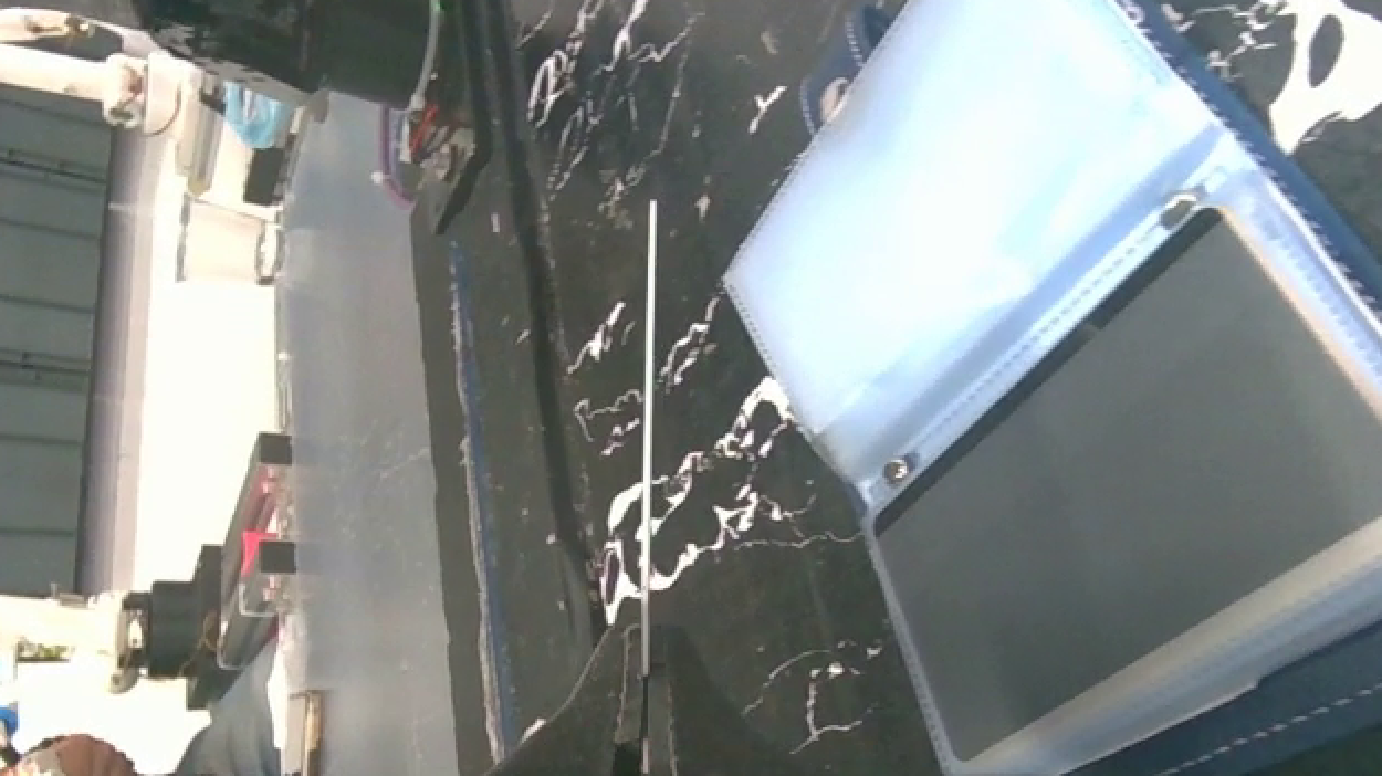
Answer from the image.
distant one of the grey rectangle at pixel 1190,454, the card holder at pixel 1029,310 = The card holder
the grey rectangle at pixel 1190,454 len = 8.4 cm
